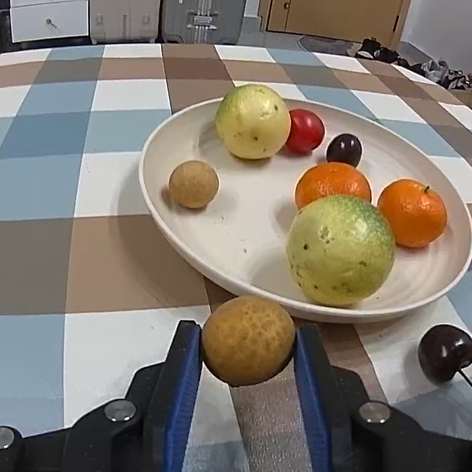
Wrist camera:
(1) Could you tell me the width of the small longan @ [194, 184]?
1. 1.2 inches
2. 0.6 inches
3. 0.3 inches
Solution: 1
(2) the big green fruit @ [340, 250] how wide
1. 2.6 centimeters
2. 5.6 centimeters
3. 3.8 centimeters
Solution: 2
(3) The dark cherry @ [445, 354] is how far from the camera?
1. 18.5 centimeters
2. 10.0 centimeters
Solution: 1
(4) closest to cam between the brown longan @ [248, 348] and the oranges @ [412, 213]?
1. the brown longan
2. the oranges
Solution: 1
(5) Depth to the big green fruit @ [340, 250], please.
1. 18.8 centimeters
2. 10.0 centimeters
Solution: 1
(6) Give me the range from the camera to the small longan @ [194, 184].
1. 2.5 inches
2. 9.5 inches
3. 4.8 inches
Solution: 2
